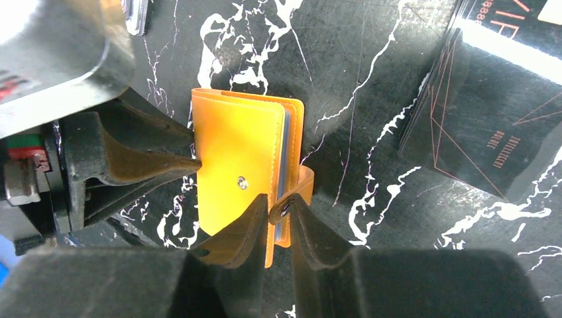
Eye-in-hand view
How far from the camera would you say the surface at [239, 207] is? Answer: roughly 19.0 centimeters
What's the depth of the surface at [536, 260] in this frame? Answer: roughly 14.8 centimeters
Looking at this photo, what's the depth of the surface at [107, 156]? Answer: roughly 9.4 centimeters
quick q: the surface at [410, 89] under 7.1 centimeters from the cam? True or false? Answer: false
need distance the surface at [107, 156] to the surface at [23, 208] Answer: roughly 3.5 centimeters
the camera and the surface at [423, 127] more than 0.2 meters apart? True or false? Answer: false
